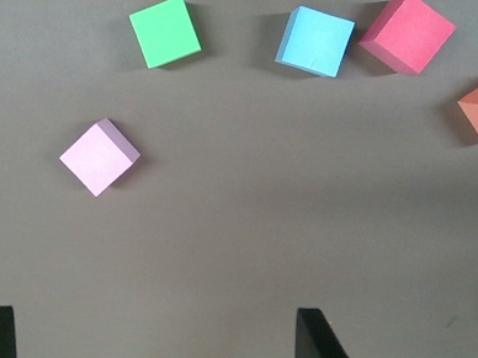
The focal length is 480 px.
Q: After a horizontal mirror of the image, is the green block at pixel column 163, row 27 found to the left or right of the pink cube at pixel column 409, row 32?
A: Right.
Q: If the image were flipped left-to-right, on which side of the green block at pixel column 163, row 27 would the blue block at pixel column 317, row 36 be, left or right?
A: Left.
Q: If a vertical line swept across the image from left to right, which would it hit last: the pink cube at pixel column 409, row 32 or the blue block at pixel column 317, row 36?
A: The pink cube.
